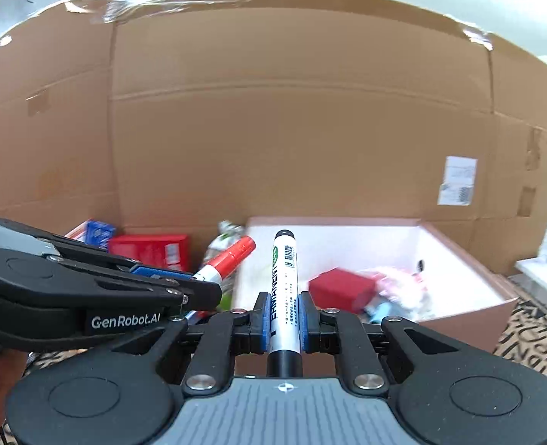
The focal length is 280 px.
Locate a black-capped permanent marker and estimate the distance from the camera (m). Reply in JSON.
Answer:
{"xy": [284, 284], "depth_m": 0.143}

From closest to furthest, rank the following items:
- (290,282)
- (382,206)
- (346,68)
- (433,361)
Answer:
(433,361) → (290,282) → (346,68) → (382,206)

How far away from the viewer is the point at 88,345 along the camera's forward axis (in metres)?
0.069

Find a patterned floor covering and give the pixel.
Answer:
(538, 334)

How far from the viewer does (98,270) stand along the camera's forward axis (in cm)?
10.1

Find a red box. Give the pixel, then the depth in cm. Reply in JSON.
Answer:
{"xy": [341, 290], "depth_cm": 34.8}

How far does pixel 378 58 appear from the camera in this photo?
37.1 centimetres

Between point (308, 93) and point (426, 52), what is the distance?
222 millimetres

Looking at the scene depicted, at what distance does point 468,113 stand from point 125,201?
0.622 meters

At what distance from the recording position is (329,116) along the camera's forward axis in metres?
0.403

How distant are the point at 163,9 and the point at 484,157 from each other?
2.043ft

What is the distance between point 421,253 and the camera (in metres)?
0.460

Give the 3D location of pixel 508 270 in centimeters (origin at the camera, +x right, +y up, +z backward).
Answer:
(59.0, -11.6, -53.6)

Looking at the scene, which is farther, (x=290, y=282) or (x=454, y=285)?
(x=454, y=285)

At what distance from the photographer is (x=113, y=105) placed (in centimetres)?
38.6

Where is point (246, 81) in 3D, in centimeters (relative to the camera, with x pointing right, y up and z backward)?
(-4.1, 20.6, -38.3)

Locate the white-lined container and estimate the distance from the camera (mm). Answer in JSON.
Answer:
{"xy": [458, 273], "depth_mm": 344}

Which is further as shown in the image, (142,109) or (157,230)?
(157,230)

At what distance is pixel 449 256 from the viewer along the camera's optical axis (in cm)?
36.9

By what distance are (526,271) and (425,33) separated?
1.940ft

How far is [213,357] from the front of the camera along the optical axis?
67mm
